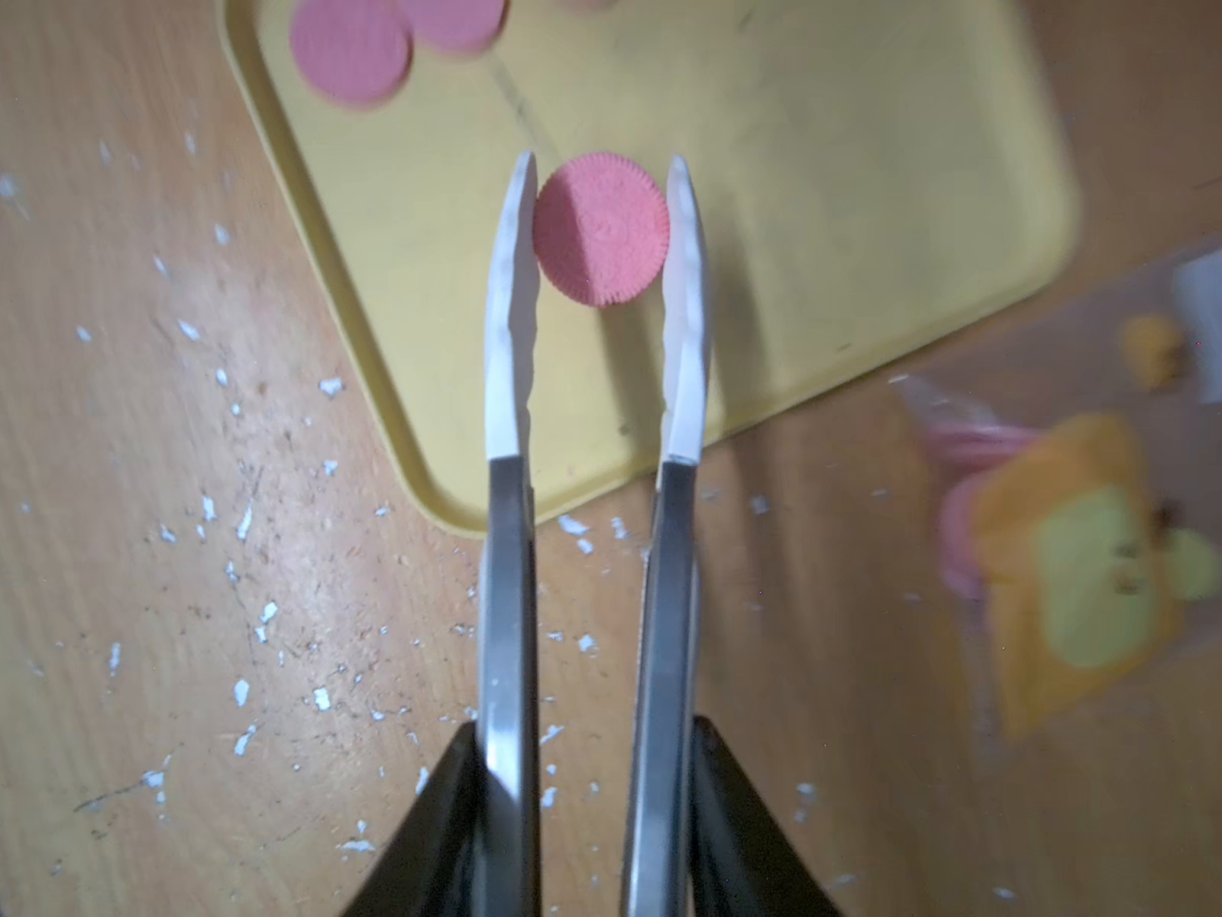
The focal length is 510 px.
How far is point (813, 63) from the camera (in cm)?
22.6
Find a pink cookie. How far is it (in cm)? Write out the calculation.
Pixel: (600, 218)
Opposite edges: (601, 153), (601, 306)
Size in the image = 306 - 153 = 153 px
True size ~ 3.7 cm
Distance from the camera = focal length * true size / size in the image = 510 * 3.7 / 153 = 12.3 cm
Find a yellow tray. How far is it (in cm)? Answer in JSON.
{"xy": [861, 122], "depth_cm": 22.9}
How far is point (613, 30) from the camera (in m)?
0.213
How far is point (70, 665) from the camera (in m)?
0.189
